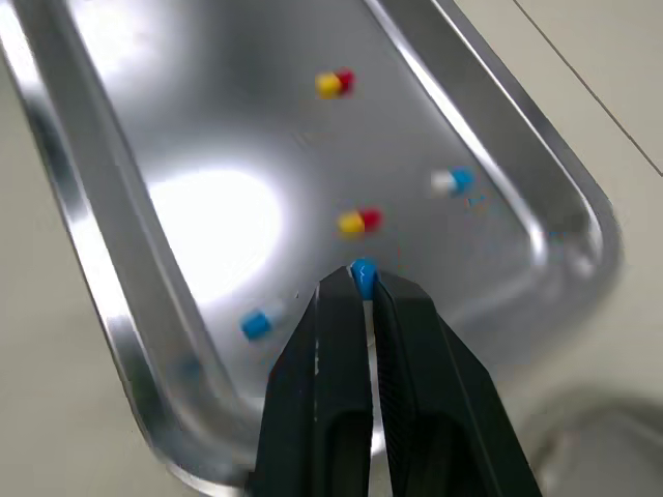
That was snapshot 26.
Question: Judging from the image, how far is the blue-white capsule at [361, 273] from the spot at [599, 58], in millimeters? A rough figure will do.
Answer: 260 mm

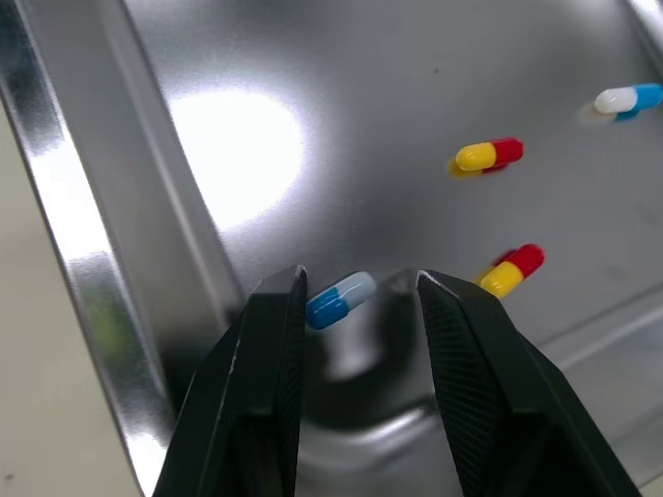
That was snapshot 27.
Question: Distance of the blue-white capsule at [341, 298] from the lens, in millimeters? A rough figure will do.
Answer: 104 mm

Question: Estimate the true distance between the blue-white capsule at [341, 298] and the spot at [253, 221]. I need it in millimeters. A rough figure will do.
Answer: 31 mm

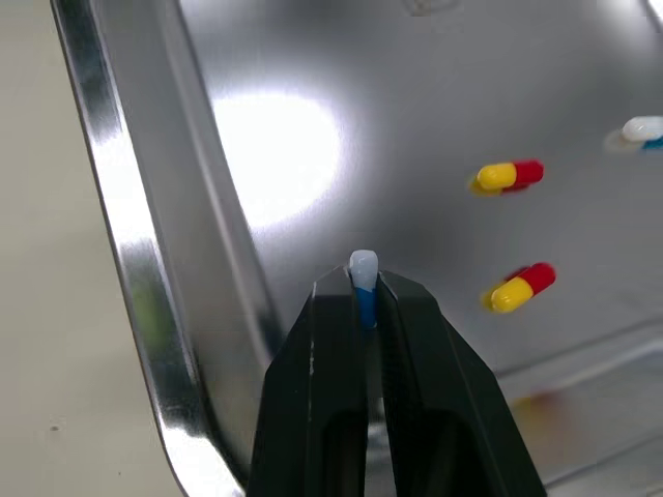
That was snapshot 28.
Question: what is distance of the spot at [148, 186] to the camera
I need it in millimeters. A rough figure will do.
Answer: 95 mm

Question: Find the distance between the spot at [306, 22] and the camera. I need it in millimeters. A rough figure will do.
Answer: 129 mm

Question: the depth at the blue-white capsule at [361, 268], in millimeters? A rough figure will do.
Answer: 103 mm

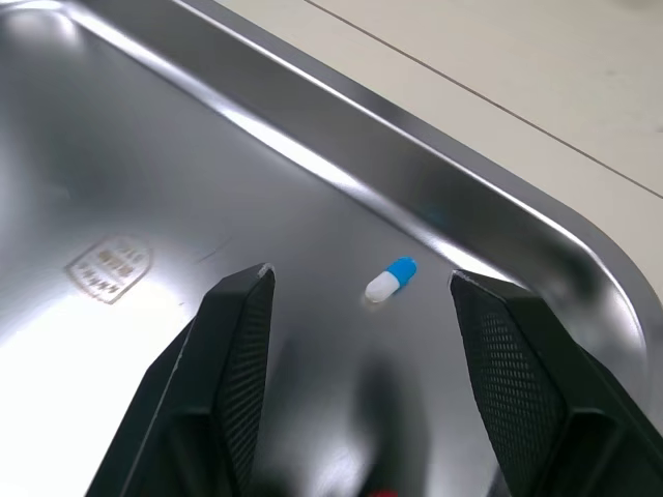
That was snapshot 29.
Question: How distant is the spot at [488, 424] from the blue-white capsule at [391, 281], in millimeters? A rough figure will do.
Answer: 55 mm

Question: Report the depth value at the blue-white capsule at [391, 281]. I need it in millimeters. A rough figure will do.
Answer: 132 mm

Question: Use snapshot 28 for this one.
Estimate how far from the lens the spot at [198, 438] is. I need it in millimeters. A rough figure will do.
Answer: 84 mm

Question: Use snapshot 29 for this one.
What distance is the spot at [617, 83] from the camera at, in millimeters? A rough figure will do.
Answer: 225 mm

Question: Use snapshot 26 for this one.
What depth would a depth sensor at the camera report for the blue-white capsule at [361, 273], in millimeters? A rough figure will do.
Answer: 100 mm

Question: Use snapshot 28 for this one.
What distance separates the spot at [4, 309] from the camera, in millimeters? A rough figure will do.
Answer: 108 mm

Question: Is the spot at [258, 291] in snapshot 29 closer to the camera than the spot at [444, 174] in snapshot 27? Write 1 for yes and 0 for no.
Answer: 1

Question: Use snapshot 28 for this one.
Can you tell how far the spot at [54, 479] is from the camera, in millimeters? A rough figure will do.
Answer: 101 mm

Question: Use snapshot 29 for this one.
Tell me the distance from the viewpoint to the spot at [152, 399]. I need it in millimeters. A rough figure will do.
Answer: 61 mm

